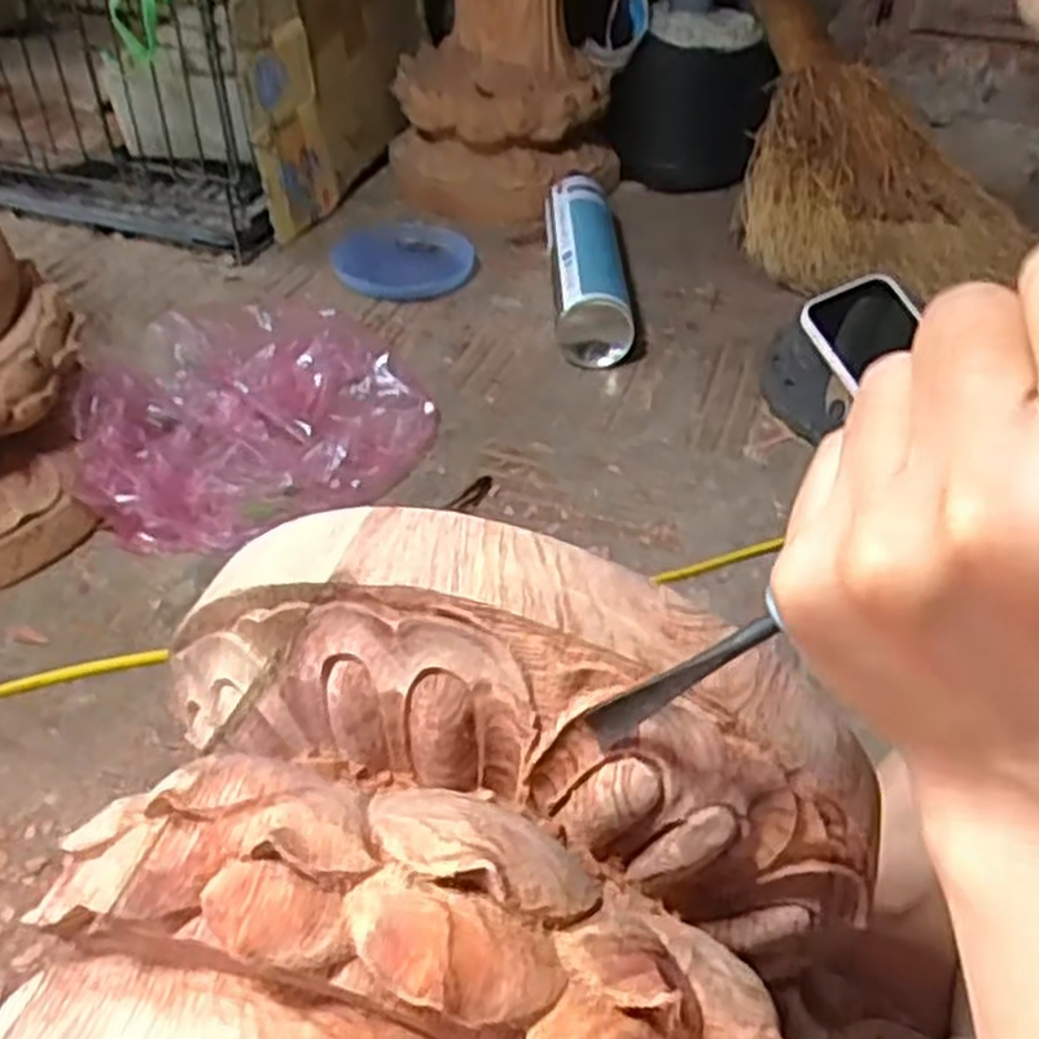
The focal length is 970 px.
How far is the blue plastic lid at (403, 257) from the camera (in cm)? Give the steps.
Opposite edges: (330, 262), (477, 262)
Actual size ≈ 13.9 cm
Apparent size = 477 - 330 = 147 px
Depth = focal length × actual size / apparent size = 970 × 13.9 / 147 = 91.7 cm
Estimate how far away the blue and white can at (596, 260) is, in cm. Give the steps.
Opposite edges: (580, 175), (600, 369)
Actual size ≈ 17.4 cm
Apparent size = √((600 - 580)² + (369 - 175)²) = 195 px
Depth = focal length × actual size / apparent size = 970 × 17.4 / 195 = 86.6 cm
